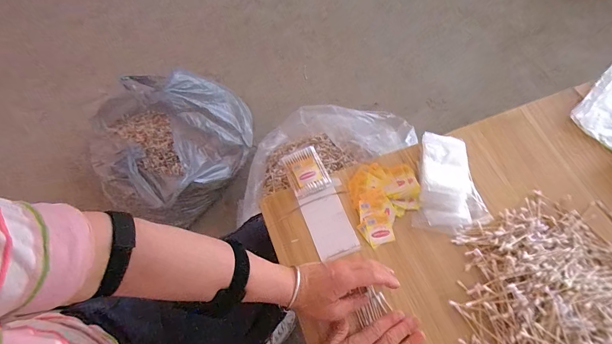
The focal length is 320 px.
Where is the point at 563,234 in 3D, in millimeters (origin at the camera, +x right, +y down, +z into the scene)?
(365, 88, 450)

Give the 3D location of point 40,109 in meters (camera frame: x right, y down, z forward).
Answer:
(-0.828, -0.193, 0.988)

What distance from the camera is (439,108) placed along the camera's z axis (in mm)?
1186

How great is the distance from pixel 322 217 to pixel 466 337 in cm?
24.2

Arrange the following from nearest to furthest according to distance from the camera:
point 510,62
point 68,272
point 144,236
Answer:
point 68,272 < point 144,236 < point 510,62

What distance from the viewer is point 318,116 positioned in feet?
3.082

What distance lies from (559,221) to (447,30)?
116.0 centimetres

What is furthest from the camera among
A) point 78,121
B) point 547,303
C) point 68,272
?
point 78,121

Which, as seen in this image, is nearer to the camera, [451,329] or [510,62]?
[451,329]

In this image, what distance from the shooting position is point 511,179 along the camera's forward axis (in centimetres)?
50.8

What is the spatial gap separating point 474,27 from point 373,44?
44.1 cm

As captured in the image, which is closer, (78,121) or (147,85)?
(147,85)

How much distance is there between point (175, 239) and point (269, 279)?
0.414 ft

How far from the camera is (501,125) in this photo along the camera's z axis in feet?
1.741

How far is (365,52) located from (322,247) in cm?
107.4

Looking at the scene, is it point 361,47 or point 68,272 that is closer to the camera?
point 68,272

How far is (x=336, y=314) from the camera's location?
0.376m

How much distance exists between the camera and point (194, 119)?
3.034ft

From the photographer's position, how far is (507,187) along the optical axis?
0.503 meters

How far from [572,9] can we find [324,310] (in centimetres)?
175.8

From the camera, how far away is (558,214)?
0.468 meters

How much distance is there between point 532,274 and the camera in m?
0.408

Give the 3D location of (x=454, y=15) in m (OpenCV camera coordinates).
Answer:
(0.644, -0.678, 1.371)
